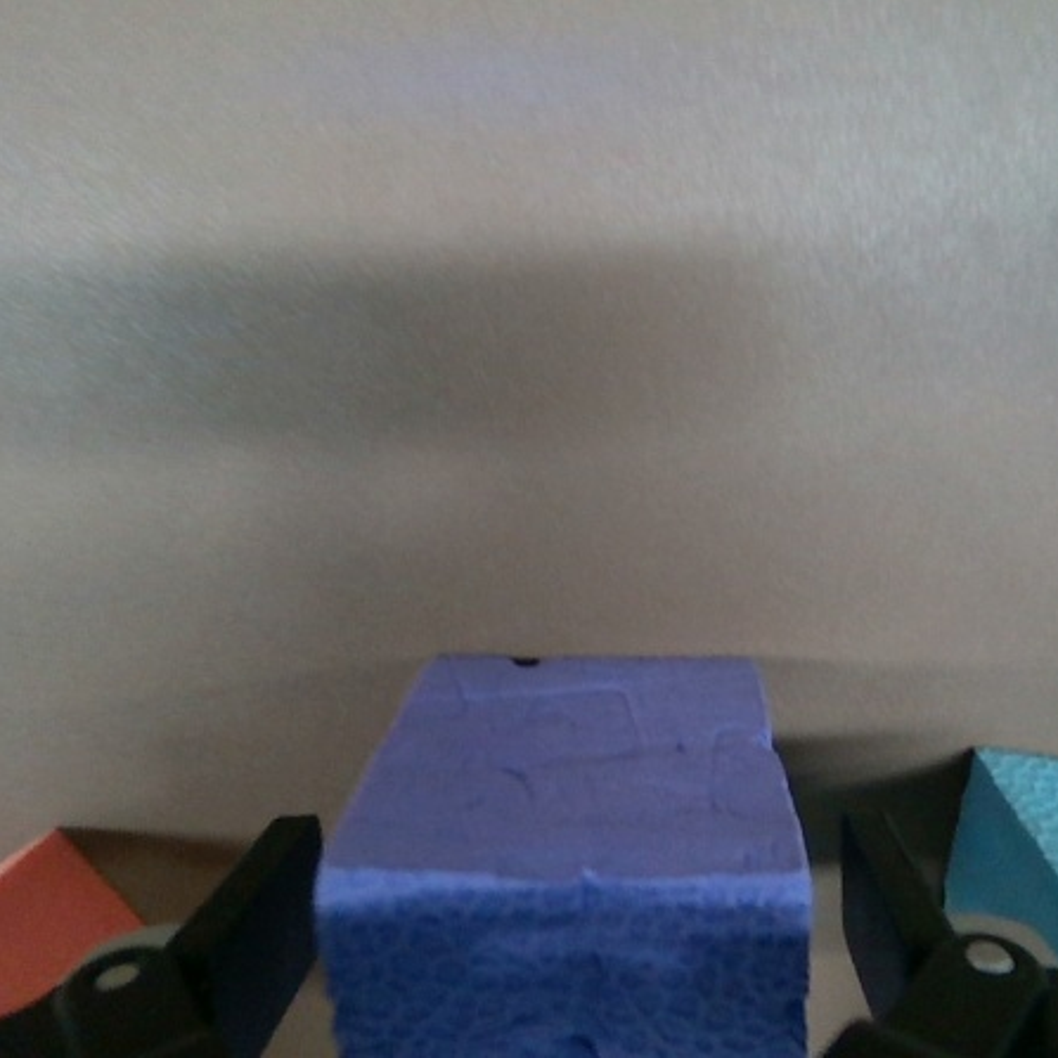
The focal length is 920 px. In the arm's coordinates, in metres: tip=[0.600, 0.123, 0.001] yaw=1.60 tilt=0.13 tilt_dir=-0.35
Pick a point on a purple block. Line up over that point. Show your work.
Purple block: pixel (564, 846)
Where the gripper would land: (586, 817)
Gap right in the image ≈ 0.003 m
Gap up in the image ≈ 0.028 m, ignoring height (the point only appears below the landing spot because of the viewpoint)
Image right, in the arm's axes = (cos(yaw), sin(yaw)) = (cos(1.60), sin(1.60)) = (-0.029, 1.000)
Image up, in the arm's axes = (-sin(yaw), cos(yaw)) = (-1.000, -0.029)
Move = gap right × image right + gap up × image up = 0.003 × (-0.029, 1.000) + 0.028 × (-1.000, -0.029) = (-0.028, 0.002) m
Target = tip + move = (0.600, 0.123) + (-0.028, 0.002) = (0.572, 0.125) m
Distance to move = √((-0.028)² + 0.002²) = 0.028 m
Lined up before the move (within 0.02 m)? 0.028 ≥ 0.02, so no
